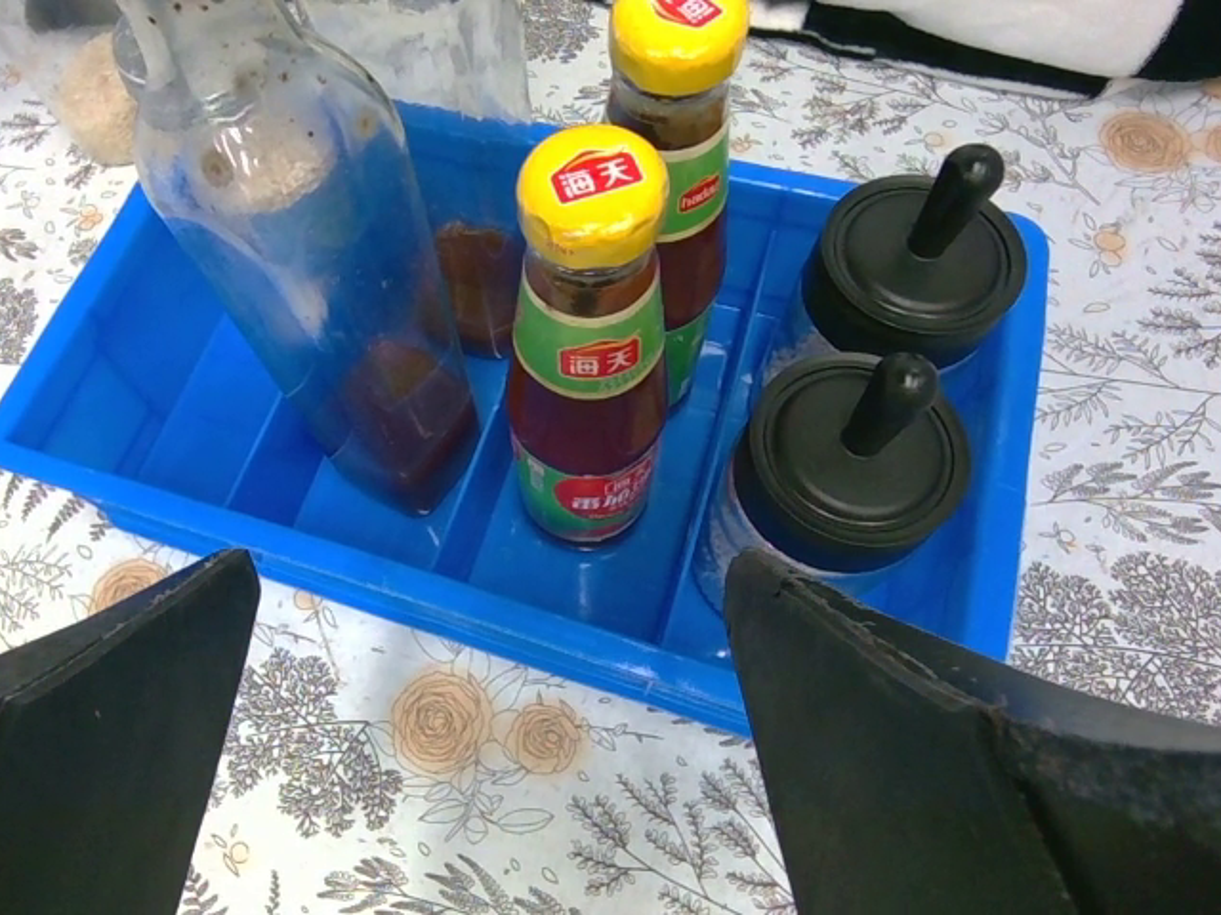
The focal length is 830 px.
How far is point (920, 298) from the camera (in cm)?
24.9
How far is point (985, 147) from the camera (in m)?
0.220
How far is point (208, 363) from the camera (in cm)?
39.9
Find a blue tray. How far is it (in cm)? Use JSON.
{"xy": [142, 418], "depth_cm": 37.0}
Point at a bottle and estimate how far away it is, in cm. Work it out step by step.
Position in the image: (586, 389)
Edges: (514, 334), (662, 334)
Span in pixels = 662 − 514 = 148 px
Physical span ≈ 3.9 cm
Distance = focal length × physical span ÷ span in pixels = 830 × 3.9 ÷ 148 = 21.9 cm
